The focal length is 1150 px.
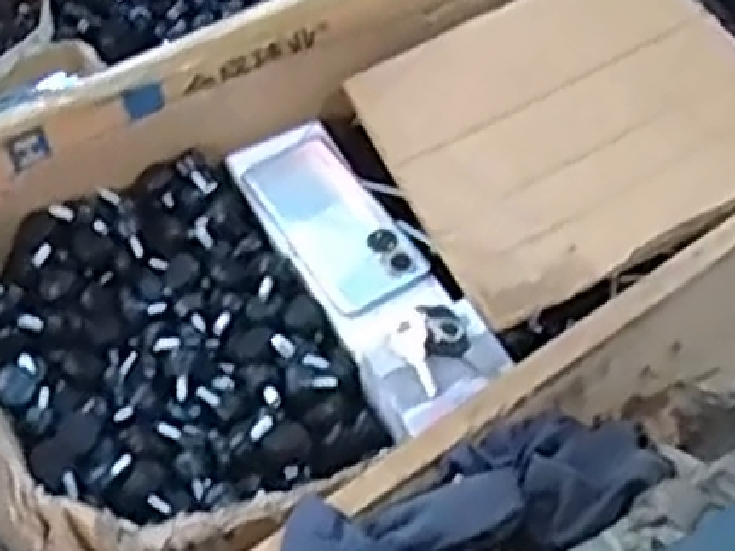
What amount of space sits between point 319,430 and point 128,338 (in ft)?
0.539

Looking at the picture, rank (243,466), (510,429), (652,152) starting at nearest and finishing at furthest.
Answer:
(510,429)
(243,466)
(652,152)

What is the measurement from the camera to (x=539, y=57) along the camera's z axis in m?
0.878

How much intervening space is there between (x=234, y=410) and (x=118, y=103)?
9.68 inches

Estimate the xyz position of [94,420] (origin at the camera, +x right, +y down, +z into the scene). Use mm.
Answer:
(-182, 97, 767)

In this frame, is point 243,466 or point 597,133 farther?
point 597,133

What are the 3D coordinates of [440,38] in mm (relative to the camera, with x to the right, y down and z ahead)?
(58, -188, 911)

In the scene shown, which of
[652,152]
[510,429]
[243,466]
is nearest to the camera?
[510,429]

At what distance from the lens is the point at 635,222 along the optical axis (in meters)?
0.788

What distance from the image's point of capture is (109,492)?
2.361ft

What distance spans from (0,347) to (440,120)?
363 mm

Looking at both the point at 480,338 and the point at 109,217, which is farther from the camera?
the point at 109,217

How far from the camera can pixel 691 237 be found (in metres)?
0.747

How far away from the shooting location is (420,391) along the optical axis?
742mm

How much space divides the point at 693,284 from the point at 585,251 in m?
0.087

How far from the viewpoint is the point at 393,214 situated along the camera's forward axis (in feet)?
2.844

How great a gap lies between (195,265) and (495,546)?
33.7 cm

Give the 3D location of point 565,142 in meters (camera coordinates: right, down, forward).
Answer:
(0.143, -0.097, 0.845)

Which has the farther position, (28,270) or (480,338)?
(28,270)

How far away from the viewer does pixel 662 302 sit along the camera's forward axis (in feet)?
2.317

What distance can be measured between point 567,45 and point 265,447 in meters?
0.381

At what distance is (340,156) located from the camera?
0.904 meters

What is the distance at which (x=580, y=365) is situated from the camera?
68.5 cm
